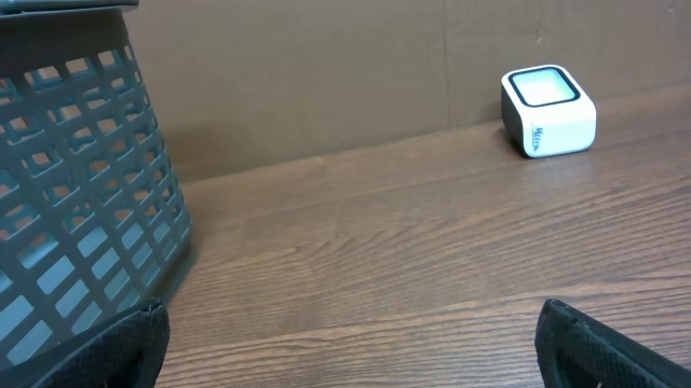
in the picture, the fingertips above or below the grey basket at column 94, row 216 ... below
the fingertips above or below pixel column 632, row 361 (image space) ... above
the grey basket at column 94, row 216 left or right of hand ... left
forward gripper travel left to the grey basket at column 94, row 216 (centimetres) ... 15.8
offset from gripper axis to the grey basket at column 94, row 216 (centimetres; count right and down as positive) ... [-19.2, 5.8]
